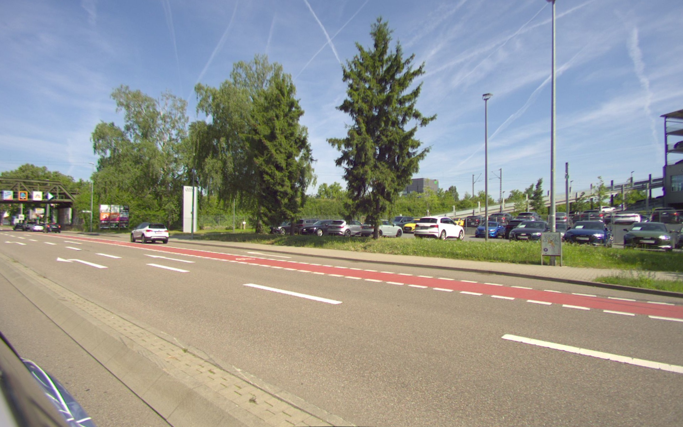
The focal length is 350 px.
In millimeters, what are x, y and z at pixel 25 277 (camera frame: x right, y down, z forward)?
(-7173, 1465, 8190)

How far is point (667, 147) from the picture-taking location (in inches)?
2667

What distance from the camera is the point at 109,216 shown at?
53.6 m

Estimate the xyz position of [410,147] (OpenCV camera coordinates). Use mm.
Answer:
(4214, -3588, 20146)

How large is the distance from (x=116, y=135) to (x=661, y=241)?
49.7 metres

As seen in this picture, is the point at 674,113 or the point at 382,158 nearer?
the point at 382,158

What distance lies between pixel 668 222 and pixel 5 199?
289 feet

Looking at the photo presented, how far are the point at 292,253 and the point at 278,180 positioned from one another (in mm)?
6723

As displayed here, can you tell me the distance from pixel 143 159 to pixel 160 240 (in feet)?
75.6

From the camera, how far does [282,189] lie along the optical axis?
81.6 feet

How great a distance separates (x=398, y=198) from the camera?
2087 centimetres

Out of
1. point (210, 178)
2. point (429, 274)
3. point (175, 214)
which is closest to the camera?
point (429, 274)

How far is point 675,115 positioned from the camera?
66752 mm

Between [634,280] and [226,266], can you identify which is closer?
[634,280]

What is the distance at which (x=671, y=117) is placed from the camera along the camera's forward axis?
67.8 metres

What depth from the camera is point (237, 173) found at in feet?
90.6

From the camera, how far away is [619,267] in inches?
493

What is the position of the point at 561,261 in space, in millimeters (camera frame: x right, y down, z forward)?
(8447, 1801, 13315)

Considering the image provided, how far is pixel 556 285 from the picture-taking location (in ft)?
32.3

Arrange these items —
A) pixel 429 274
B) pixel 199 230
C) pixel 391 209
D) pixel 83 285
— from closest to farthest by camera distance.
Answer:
pixel 83 285 → pixel 429 274 → pixel 391 209 → pixel 199 230

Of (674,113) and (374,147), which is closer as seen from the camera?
(374,147)

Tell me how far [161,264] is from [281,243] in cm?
1230

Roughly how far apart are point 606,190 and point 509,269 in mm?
36118
